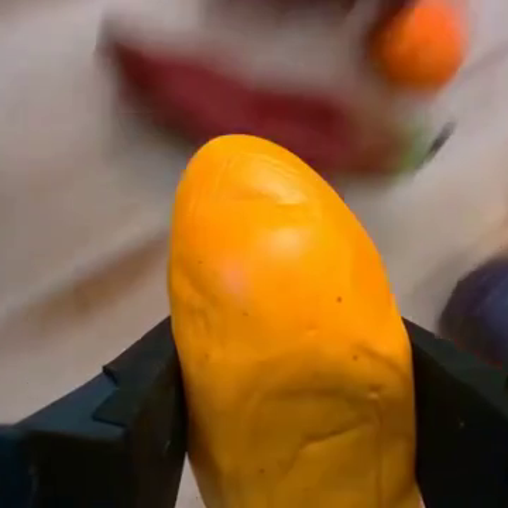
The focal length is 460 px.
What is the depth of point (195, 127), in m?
0.157
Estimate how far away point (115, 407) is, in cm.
6.3
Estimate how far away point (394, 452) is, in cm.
8.1
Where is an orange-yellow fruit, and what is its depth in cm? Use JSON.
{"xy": [288, 339], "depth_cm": 7.6}
